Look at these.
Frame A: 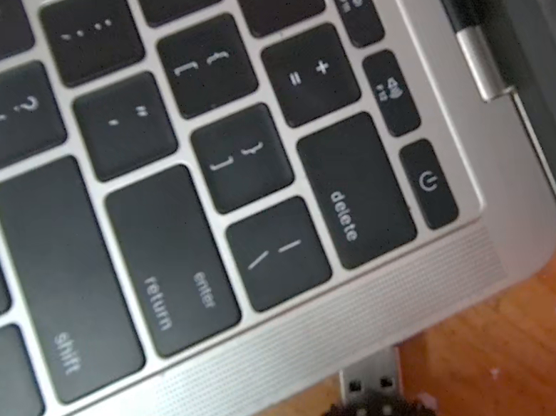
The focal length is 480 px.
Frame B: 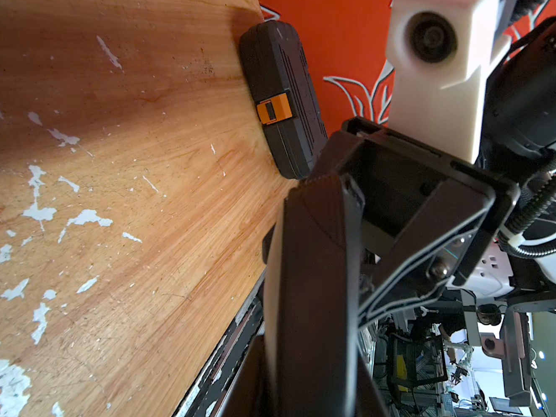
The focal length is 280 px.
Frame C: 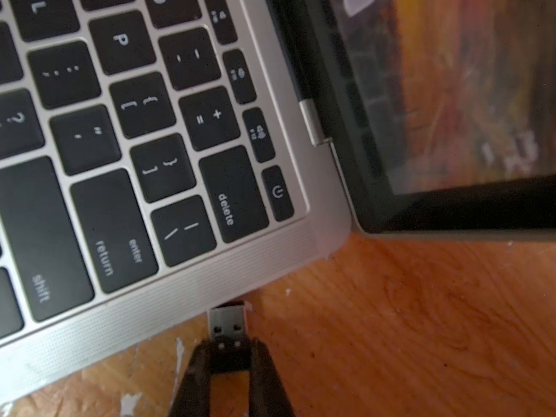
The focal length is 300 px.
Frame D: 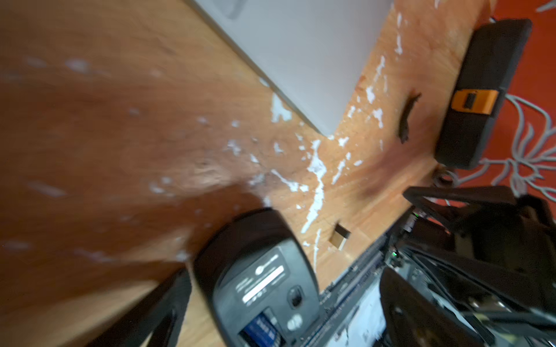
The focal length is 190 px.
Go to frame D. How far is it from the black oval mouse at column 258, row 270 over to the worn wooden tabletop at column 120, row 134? 7.6 centimetres
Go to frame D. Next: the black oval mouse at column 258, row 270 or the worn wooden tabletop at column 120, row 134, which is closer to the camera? the worn wooden tabletop
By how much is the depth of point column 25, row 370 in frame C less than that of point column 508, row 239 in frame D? 9.4 centimetres
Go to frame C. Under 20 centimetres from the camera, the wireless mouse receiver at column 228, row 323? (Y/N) Y
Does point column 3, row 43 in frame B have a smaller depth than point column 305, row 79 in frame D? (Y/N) N
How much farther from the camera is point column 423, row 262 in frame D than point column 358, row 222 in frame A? 8.2 centimetres
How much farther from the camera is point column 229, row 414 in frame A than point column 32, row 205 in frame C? 2.3 centimetres
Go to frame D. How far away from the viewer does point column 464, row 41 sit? 32.2 centimetres
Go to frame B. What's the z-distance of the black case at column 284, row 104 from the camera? 44.4 centimetres
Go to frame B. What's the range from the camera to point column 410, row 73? 11.6 centimetres
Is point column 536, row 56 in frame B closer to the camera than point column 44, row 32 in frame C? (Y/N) N
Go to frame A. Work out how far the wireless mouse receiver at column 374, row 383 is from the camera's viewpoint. 9.6 centimetres
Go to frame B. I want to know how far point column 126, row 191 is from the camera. 26.3 centimetres
